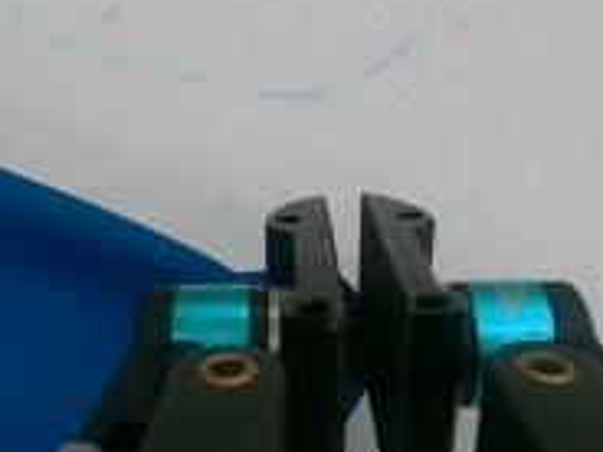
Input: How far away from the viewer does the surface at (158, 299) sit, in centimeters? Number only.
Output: 8.9
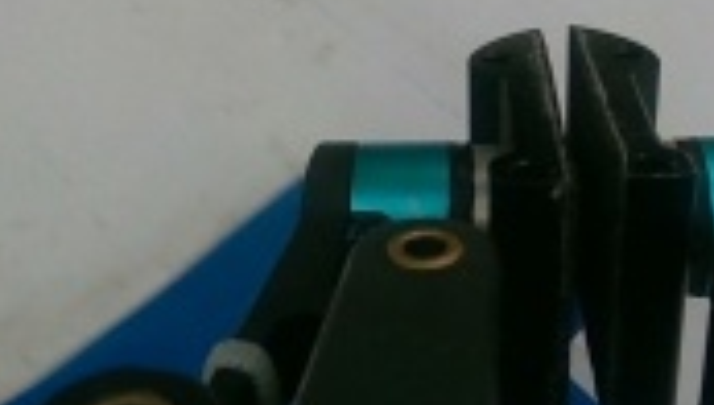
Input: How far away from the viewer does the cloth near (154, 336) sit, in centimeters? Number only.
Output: 21.7
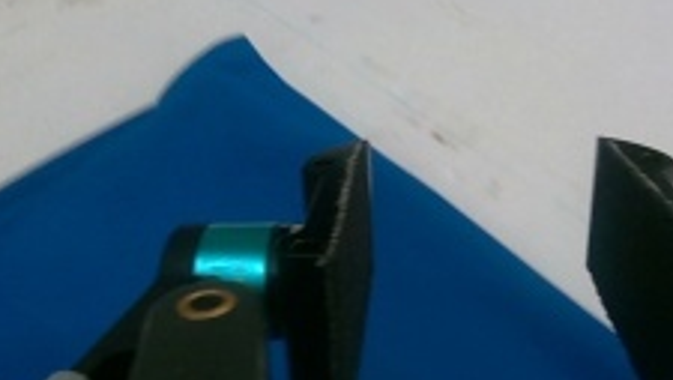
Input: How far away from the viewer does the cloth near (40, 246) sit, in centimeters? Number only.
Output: 22.7
